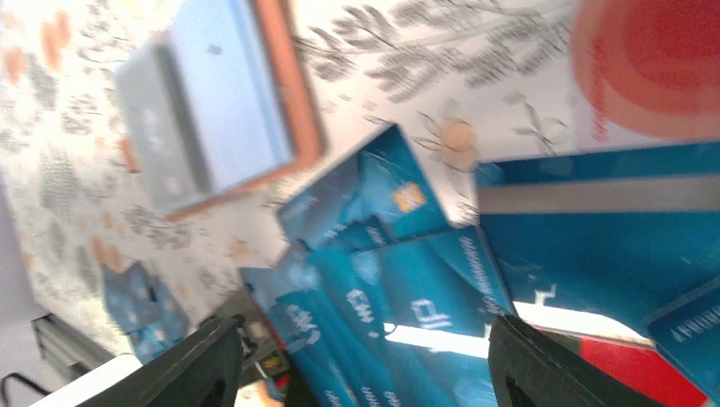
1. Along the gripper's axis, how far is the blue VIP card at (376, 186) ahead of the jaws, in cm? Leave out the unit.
6.3
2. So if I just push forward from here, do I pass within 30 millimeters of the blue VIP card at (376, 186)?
Yes.
